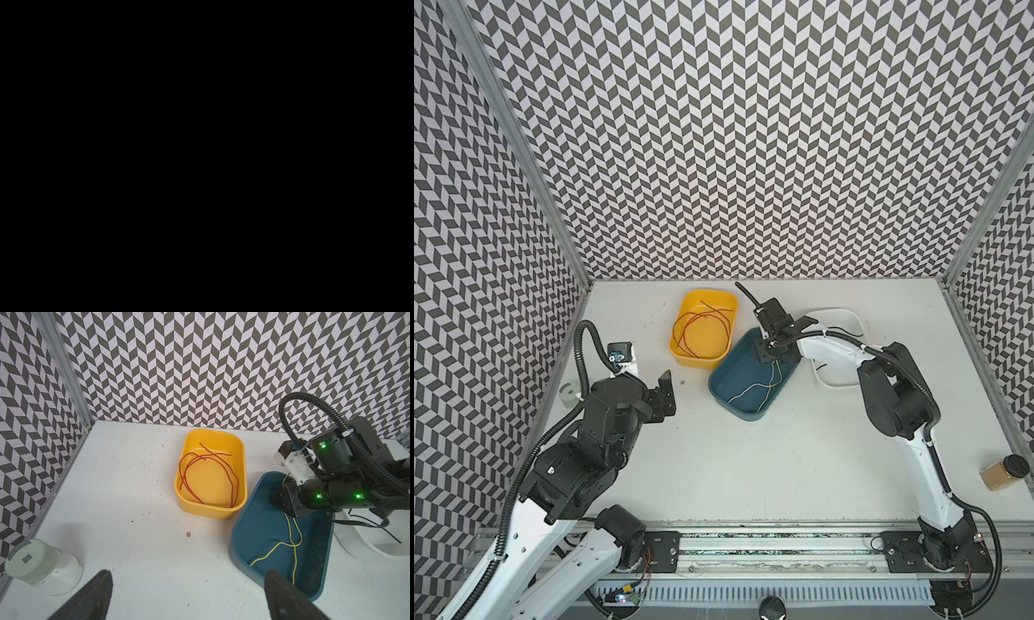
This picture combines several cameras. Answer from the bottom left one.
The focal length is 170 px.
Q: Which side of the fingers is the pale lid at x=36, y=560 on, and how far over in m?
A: Left by 0.214 metres
